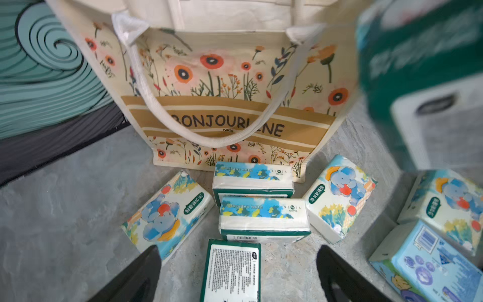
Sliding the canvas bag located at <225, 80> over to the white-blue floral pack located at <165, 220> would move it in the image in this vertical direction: down.
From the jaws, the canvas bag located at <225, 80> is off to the left as seen in the photo.
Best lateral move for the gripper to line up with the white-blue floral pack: left.
